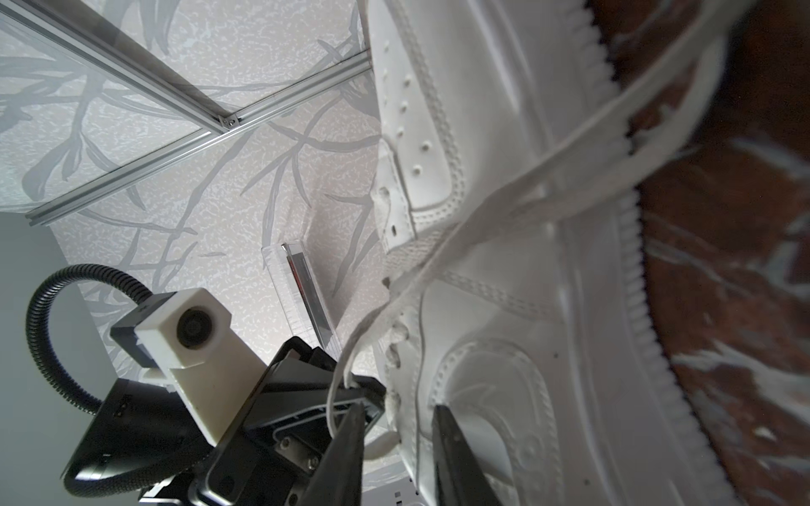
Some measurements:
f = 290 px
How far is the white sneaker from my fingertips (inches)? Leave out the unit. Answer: 1.9
